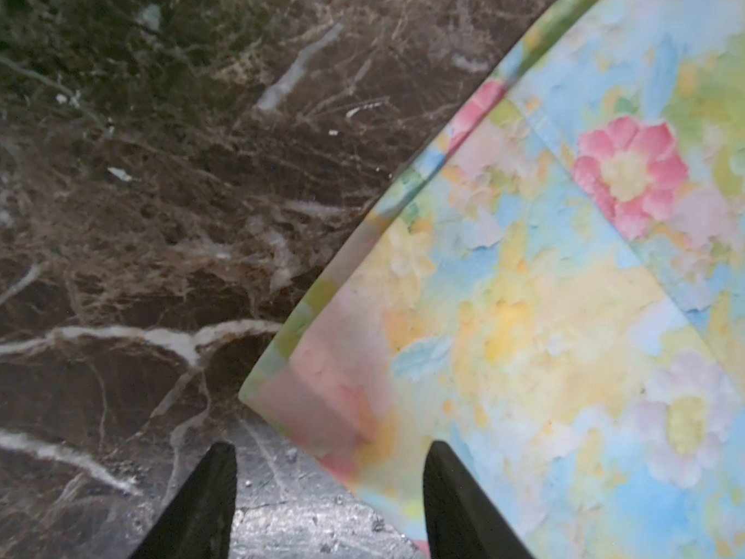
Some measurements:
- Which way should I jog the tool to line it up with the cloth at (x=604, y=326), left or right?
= right
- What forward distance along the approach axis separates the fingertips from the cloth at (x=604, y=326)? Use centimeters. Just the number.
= 5.0
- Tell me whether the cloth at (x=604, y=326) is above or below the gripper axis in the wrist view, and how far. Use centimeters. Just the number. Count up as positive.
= +0.3
